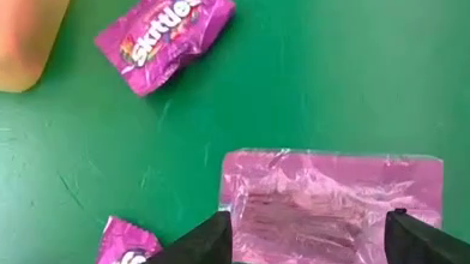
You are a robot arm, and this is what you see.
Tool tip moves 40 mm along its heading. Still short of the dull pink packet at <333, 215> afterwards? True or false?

True

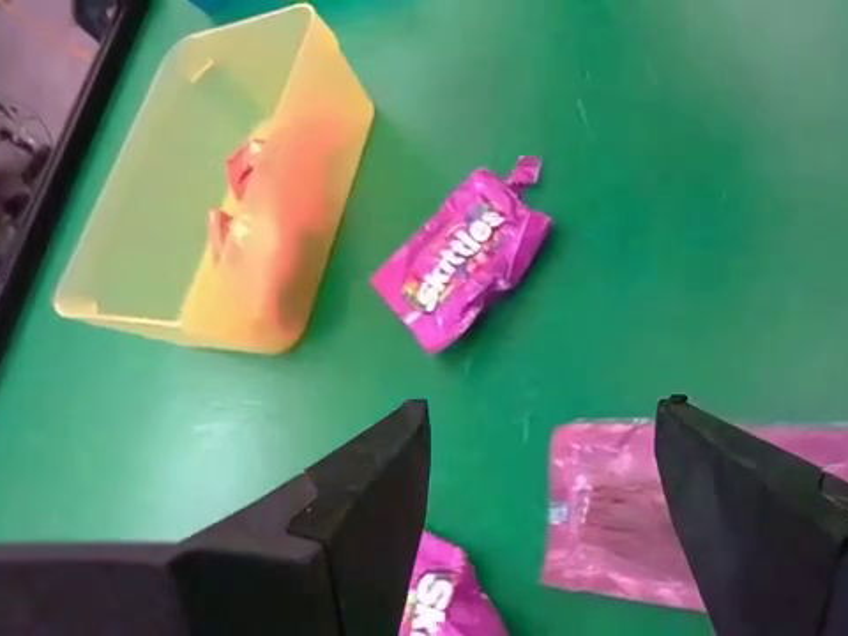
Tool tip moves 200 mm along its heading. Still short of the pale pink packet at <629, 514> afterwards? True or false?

False

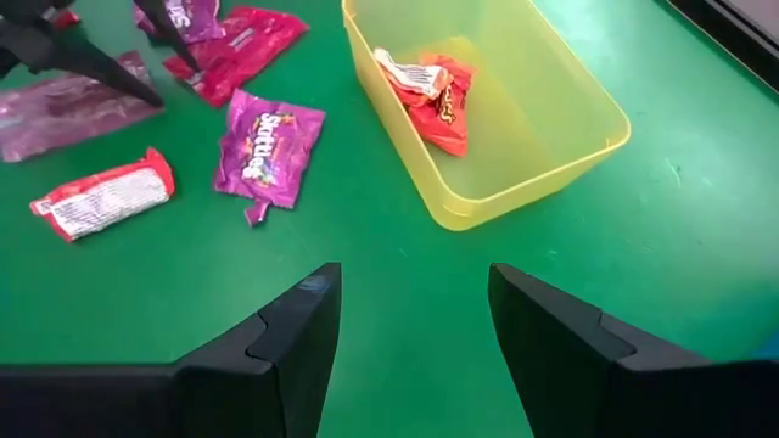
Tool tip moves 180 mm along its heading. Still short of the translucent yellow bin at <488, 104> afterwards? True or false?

True

